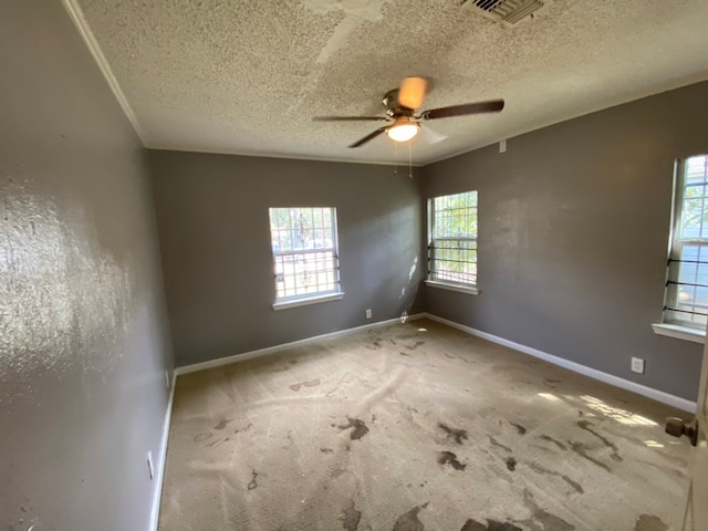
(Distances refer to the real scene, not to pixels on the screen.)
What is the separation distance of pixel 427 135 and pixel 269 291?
2497 mm

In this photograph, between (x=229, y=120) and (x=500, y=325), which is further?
(x=500, y=325)

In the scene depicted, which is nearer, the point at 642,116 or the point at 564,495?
the point at 564,495

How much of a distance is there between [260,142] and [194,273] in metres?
1.58

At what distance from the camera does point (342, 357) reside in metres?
3.50

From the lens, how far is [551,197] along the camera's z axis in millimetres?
3014

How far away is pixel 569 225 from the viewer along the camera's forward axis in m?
2.90

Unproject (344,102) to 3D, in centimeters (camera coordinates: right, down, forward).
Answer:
(-7, -119, 221)

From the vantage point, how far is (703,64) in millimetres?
1903

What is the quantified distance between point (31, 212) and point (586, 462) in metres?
2.82

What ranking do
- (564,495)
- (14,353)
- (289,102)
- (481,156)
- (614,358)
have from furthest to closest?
(481,156) → (614,358) → (289,102) → (564,495) → (14,353)

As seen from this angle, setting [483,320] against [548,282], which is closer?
[548,282]

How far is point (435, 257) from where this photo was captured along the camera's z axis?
4711 mm

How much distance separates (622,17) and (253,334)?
12.8 feet

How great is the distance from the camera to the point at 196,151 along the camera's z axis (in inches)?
126

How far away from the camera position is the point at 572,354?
9.83 feet

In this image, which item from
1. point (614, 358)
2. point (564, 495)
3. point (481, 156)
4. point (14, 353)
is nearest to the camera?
point (14, 353)

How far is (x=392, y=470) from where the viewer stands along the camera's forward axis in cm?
187

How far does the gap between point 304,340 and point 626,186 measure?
3640mm

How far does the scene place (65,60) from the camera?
1.08 metres

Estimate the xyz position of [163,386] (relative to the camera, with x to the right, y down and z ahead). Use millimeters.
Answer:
(-1508, 957, 2381)

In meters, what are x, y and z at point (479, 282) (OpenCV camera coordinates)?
(1.63, 0.22, 3.91)

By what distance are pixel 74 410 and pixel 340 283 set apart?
3385 millimetres
